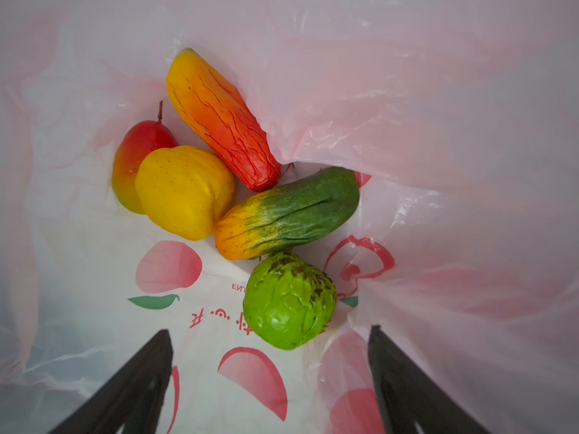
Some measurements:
camera-to-point at <163, 181> distance: 16.9 centimetres
the point at <293, 243> camera range: 18.6 centimetres
depth of the point at <240, 173>: 18.8 centimetres
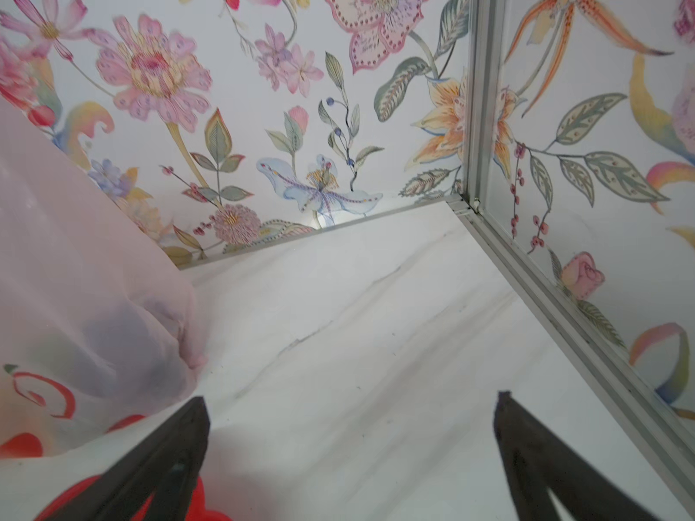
camera-to-point at <203, 496> distance: 25.4 centimetres
the point at <141, 130> camera range: 46.1 centimetres
depth of the point at <657, 262>: 27.4 centimetres
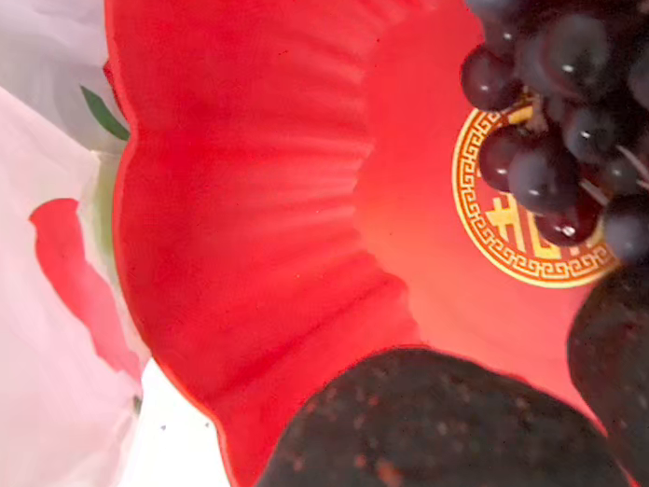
camera-to-point at <220, 317> distance: 21.7 centimetres
the point at <354, 104> camera range: 20.7 centimetres
depth of the point at <623, 392>: 13.2 centimetres
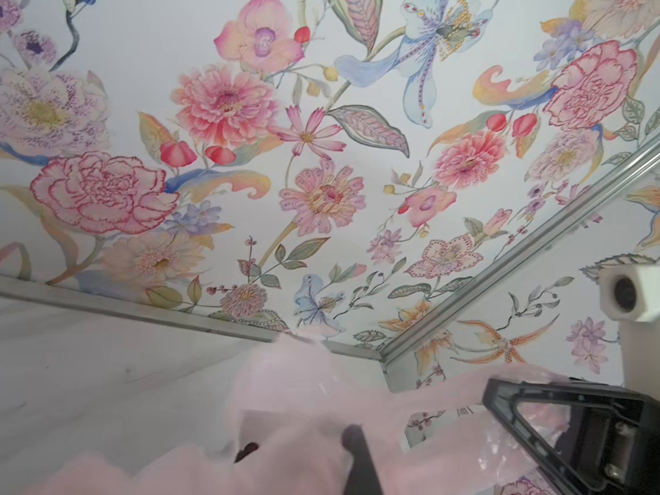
camera-to-point at <607, 9> distance: 51.6 centimetres
the point at <392, 145> camera range: 59.4 centimetres
depth of the point at <120, 345>: 57.7 centimetres
